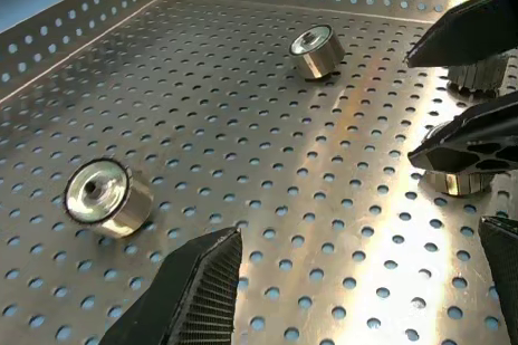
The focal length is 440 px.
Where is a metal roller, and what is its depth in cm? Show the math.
Location: (315, 50)
Edge pixels: (296, 64), (338, 40)
Size in the image = sqrt((338 - 296)^2 + (64 - 40)^2) = 48 px
True size ≈ 3.5 cm
Depth = focal length * true size / size in the image = 440 * 3.5 / 48 = 32.1 cm
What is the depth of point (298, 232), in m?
0.23
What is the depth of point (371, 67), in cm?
34.3
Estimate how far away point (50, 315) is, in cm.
20.5
